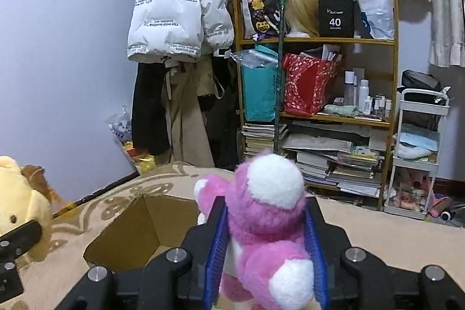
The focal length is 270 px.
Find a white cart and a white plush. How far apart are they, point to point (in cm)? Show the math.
White cart: pixel (441, 103), depth ≈ 82.1 cm
White plush: pixel (275, 179), depth ≈ 9.5 cm
Offset across the image ≈ 64.9 cm
Depth offset = 82.1 - 9.5 = 72.6 cm
Distance = √(offset across the image² + depth offset²) = √(64.9² + 72.6²) = 97.4 cm
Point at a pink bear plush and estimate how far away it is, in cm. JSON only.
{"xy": [267, 269], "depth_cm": 8.2}
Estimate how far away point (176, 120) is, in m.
1.232
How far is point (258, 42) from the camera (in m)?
1.103
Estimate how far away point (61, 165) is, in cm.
100.5
